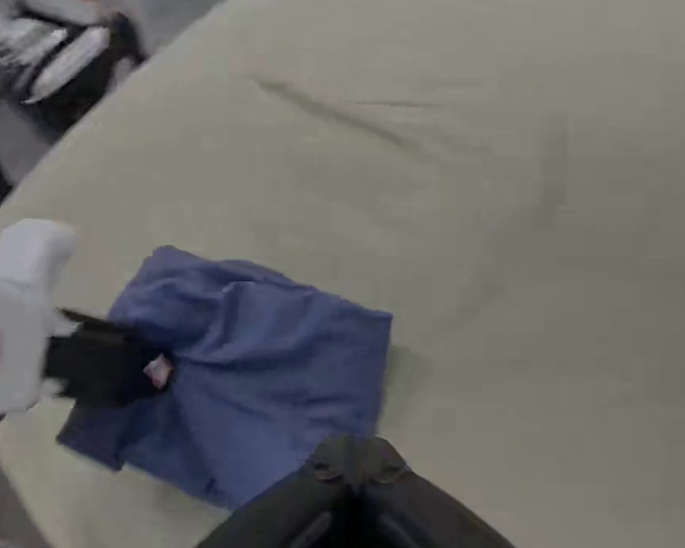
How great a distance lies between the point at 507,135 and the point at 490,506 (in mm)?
355

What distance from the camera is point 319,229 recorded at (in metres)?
0.431

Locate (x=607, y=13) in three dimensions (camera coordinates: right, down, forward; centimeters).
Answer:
(40.8, -40.1, 53.9)

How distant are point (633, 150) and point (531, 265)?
0.185 metres

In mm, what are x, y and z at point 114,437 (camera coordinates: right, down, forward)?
(-169, 122, 294)

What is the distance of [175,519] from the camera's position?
0.312 m

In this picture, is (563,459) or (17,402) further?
(563,459)

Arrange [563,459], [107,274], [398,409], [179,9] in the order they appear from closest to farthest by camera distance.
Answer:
1. [563,459]
2. [398,409]
3. [107,274]
4. [179,9]

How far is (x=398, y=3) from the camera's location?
697 mm

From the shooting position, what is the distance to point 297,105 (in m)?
0.571

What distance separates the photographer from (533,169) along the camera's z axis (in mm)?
401

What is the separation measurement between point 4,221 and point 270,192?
0.573 m

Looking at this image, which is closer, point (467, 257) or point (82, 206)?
point (467, 257)

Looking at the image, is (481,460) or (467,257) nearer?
(481,460)

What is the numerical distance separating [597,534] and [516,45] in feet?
1.885

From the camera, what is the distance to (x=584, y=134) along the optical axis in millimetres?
410

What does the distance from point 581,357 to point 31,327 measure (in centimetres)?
34.2

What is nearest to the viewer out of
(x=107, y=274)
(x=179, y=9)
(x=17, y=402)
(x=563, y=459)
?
(x=17, y=402)

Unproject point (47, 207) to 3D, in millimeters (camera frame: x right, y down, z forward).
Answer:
(-488, -105, 637)

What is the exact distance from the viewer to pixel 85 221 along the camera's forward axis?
56.9 centimetres

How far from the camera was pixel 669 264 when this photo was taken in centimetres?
30.7

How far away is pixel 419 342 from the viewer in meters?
0.339

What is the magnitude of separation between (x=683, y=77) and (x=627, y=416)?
44.3 centimetres
